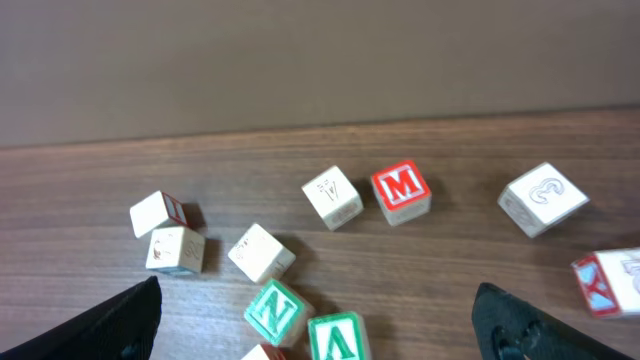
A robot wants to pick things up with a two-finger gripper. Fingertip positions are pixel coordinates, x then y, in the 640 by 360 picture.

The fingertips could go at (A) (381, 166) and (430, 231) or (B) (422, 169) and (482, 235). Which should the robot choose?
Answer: A

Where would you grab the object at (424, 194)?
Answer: [[378, 169], [426, 232]]

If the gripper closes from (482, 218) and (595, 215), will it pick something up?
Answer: Yes

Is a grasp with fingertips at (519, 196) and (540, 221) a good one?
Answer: No

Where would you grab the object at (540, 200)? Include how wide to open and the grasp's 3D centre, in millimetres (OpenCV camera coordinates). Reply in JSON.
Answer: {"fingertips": [[508, 181], [559, 235]], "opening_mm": 46, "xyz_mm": [144, 19, 214]}

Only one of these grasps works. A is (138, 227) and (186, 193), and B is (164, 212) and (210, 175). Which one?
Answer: A

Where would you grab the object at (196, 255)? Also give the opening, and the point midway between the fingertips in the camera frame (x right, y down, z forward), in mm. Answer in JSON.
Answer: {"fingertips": [[133, 258], [222, 223]], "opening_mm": 83, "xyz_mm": [-116, 52, 269]}

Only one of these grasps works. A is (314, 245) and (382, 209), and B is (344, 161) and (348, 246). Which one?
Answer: B

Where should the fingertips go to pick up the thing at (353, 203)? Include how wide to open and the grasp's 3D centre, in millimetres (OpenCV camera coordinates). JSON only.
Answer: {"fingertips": [[317, 170], [348, 245]], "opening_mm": 69, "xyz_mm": [11, 20, 250]}

